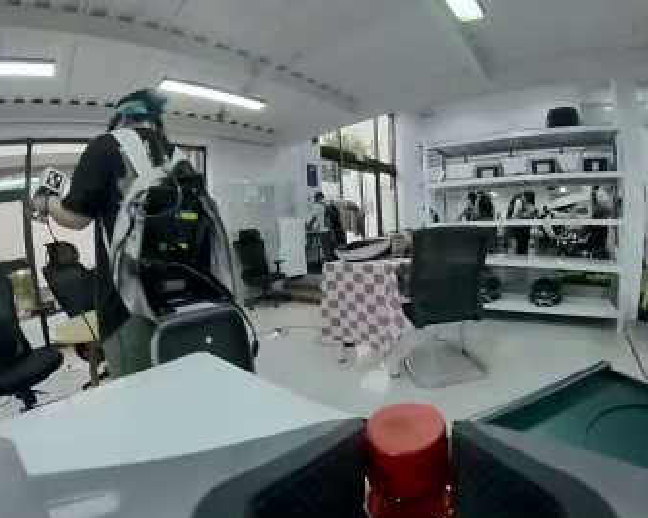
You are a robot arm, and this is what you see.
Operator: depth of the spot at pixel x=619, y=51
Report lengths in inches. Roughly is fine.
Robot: 66
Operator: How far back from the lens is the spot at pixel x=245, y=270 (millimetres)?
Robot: 4562
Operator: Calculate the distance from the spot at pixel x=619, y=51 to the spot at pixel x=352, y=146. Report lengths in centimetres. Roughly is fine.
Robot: 429
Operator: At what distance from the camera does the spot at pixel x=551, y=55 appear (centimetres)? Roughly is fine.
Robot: 220
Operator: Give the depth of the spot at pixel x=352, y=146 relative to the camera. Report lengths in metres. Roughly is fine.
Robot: 5.27
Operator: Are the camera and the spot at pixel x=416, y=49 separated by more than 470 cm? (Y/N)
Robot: N
